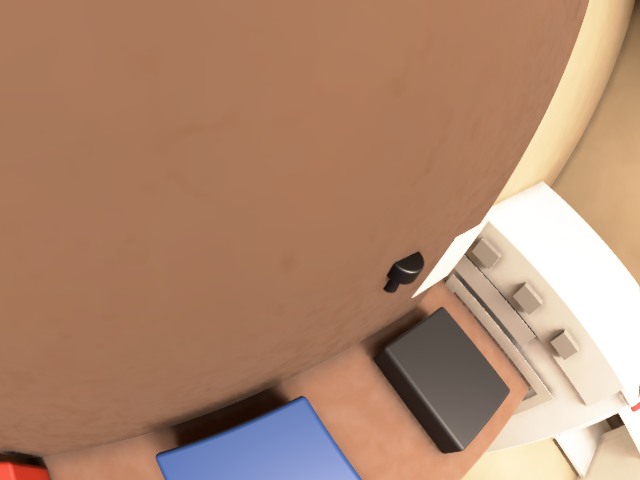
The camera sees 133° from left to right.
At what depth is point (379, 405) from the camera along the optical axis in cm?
51.9

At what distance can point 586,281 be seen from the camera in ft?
1.759

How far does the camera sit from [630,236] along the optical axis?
0.924 m

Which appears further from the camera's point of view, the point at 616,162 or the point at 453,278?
the point at 616,162

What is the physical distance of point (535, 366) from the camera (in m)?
0.566

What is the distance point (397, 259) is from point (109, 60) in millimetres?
348

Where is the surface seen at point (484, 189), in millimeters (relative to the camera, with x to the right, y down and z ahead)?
(251, -77, 365)

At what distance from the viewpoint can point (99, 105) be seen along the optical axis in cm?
7.1

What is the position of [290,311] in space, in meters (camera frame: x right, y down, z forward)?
(-0.031, 0.076, 0.284)

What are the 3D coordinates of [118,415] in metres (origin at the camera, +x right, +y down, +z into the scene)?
(-0.282, 0.245, 0.257)

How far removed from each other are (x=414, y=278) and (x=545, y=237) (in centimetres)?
61.5

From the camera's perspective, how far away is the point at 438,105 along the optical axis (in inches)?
6.89

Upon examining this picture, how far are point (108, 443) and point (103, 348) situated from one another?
1.449 ft

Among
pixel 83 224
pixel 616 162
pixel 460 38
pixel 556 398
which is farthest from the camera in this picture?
pixel 616 162

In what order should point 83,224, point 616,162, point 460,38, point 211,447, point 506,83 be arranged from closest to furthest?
point 83,224, point 460,38, point 506,83, point 211,447, point 616,162

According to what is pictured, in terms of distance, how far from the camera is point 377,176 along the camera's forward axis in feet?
0.651

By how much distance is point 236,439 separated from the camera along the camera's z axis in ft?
1.053

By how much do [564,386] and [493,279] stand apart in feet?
1.337

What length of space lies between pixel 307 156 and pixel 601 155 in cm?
199.4

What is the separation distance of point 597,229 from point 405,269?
6.130 feet

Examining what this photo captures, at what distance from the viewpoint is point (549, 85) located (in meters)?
0.255

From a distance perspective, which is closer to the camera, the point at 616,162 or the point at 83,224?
the point at 83,224

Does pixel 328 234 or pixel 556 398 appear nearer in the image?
pixel 328 234
